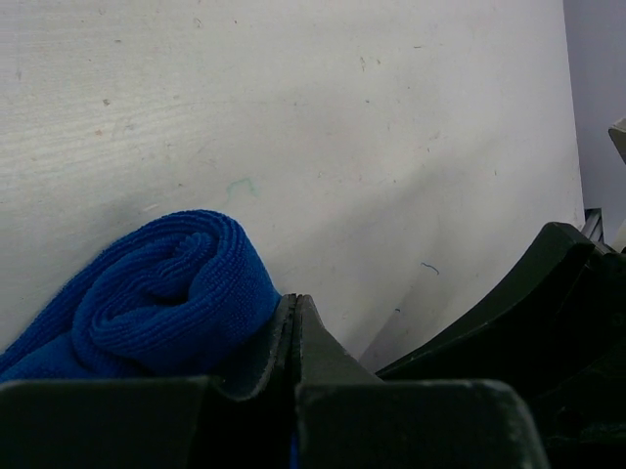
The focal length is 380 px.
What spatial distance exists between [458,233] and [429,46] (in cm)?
13.2

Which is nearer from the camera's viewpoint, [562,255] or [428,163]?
[562,255]

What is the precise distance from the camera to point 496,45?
13.27 inches

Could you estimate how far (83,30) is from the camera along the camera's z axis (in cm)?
11.5

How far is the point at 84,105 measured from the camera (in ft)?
0.38

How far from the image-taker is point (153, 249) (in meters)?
0.11

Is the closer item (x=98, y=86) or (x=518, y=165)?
(x=98, y=86)

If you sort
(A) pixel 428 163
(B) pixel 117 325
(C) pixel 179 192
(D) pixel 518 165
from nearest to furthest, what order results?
(B) pixel 117 325 → (C) pixel 179 192 → (A) pixel 428 163 → (D) pixel 518 165

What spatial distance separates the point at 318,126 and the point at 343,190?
34 mm

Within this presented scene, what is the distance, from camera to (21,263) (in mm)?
104

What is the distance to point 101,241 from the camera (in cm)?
11.7

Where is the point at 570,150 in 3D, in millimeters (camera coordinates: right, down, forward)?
(342, -118, 513)

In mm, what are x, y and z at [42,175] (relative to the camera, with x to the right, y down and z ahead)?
(-79, -18, 107)

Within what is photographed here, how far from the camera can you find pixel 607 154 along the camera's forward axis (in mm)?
571

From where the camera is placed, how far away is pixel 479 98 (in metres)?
0.31

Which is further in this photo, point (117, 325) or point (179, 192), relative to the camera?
point (179, 192)

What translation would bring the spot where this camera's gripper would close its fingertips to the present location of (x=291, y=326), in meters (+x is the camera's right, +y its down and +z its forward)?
(0.000, 0.001, -0.040)

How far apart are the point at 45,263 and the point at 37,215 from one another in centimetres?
1.4

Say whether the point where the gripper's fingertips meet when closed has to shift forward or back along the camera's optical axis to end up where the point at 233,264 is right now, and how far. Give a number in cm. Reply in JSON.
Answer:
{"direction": "back", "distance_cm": 4.2}

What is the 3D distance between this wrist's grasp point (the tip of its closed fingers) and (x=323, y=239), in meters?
0.04

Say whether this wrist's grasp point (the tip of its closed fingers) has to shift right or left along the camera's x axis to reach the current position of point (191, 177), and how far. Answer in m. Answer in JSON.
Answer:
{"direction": "left", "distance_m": 0.038}

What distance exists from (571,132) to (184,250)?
22.84 inches

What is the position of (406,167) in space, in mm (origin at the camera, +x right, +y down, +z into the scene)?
(54, -43, 234)

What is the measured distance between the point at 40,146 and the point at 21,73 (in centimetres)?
2.0

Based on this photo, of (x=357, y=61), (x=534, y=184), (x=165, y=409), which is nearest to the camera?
(x=165, y=409)

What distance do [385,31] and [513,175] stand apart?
0.21 metres

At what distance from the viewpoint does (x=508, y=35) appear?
35.6cm
